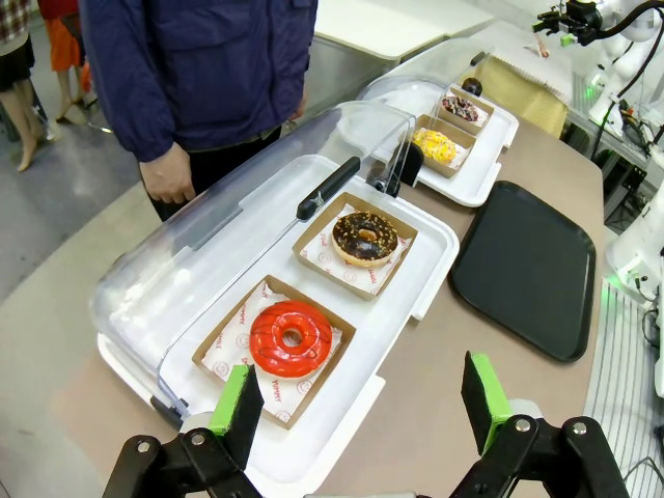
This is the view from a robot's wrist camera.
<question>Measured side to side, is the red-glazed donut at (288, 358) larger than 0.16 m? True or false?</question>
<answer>False</answer>
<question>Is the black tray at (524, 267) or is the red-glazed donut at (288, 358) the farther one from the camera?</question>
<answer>The black tray.</answer>
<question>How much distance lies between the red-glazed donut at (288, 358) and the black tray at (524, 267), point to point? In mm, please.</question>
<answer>The distance is about 430 mm.</answer>
